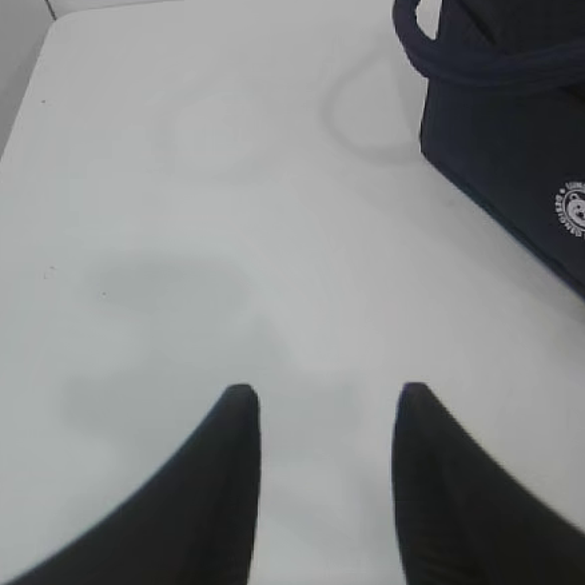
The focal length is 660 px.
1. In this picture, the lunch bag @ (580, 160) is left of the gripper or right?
right
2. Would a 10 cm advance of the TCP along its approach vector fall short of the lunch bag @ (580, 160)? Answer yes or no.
yes
